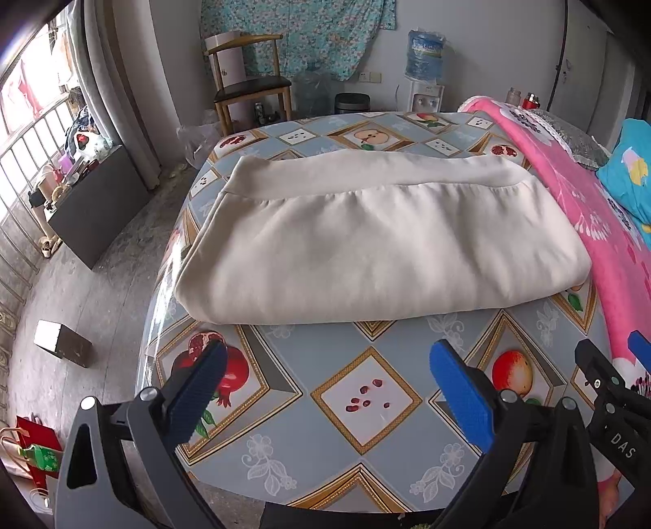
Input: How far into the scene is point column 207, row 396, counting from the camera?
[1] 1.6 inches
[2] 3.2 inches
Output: [2]
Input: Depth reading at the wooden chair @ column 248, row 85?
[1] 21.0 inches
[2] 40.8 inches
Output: [2]
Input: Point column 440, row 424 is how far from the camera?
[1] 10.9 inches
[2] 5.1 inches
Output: [2]
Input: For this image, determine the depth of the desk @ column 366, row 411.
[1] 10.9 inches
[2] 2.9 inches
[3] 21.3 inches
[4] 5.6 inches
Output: [4]
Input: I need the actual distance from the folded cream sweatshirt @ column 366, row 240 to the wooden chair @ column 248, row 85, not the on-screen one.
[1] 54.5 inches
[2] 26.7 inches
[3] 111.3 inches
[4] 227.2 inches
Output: [1]
